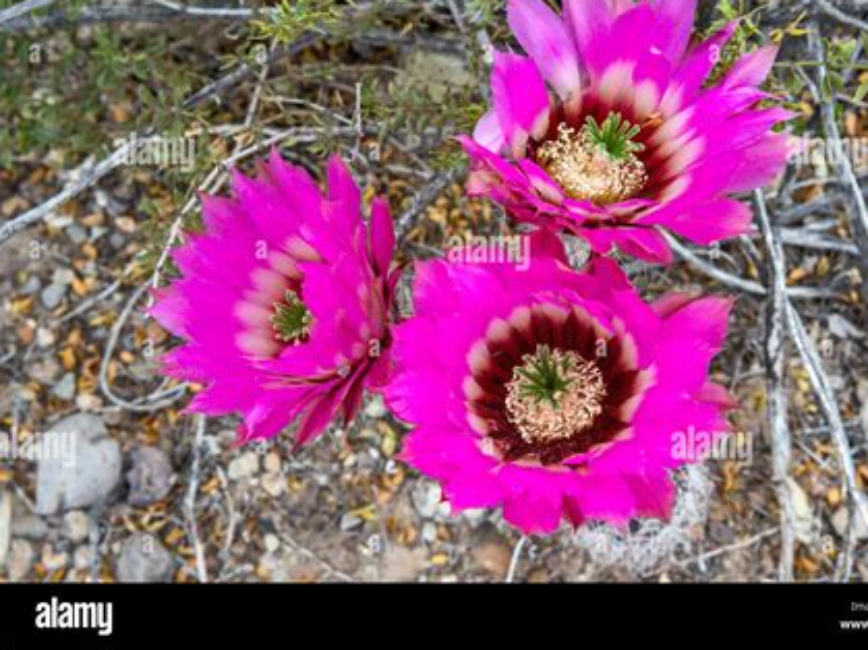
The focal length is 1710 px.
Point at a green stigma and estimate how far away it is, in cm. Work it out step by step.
Location: (545, 375)
Edges: (525, 398), (566, 352)
Apparent size = sqrt((566 - 525)**2 + (398 - 352)**2) = 62 px
Actual size ~ 1.4 cm
Depth = focal length * actual size / apparent size = 1710 * 1.4 / 62 = 38.6 cm
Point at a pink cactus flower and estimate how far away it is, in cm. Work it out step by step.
Location: (554, 388)
Edges: (396, 367), (728, 404)
Apparent size = sqrt((728 - 396)**2 + (404 - 367)**2) = 334 px
Actual size ~ 6.9 cm
Depth = focal length * actual size / apparent size = 1710 * 6.9 / 334 = 35.3 cm
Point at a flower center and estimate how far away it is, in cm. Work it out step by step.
Location: (595, 160)
Edges: (537, 154), (645, 166)
Apparent size = sqrt((645 - 537)**2 + (166 - 154)**2) = 109 px
Actual size ~ 2.4 cm
Depth = focal length * actual size / apparent size = 1710 * 2.4 / 109 = 37.7 cm
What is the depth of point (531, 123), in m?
0.366
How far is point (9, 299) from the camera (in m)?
0.515
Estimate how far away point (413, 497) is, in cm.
50.7
